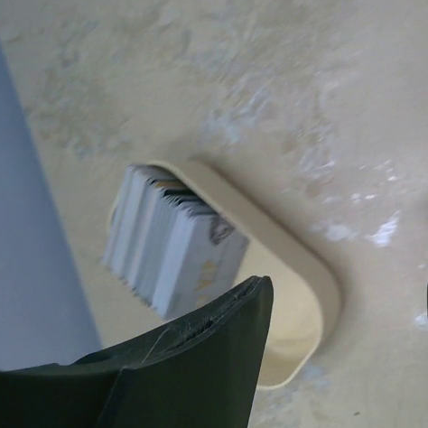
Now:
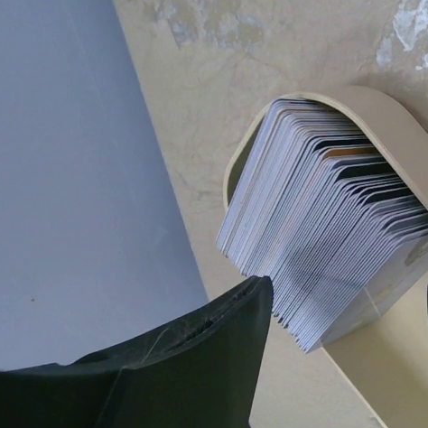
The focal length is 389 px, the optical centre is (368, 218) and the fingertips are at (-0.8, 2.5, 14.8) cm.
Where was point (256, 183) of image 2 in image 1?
[123, 212]
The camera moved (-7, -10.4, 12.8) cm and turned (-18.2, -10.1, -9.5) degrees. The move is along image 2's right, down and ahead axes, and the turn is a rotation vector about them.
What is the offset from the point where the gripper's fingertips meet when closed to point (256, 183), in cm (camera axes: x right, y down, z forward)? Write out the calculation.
Same point in image 1: (123, 212)
Lens distortion: small
Corrected for the turn = (123, 212) rotated by (18.2, 10.1, 9.5) degrees = (211, 55)
Parallax in y = 55 − 183 = -128 px
Pixels from centre = 55 − 218 = -163 px
Depth = (focal length × move down − pixels from centre × move ahead) ÷ parallax = (389 × (-10.4) − (-163) × 12.8) ÷ (-128) = (-4045.6 − (-2086.4)) ÷ (-128) = -1959.2 ÷ (-128) = 15.3 cm
Right of the camera = (x − centre x) × depth ÷ focal length = (256 − 368) × 15.3 ÷ 389 = -4.4 cm
Down from the camera = (y − centre y) × depth ÷ focal length = (183 − 218) × 15.3 ÷ 389 = -1.4 cm
From the fingertips = (right, down, depth) − fingertips = (-4.4, -1.4, 15.3) − (-0.8, 2.5, 14.8) = (-3.6, -3.9, 0.5) cm
Is that point where the fingertips would close? no
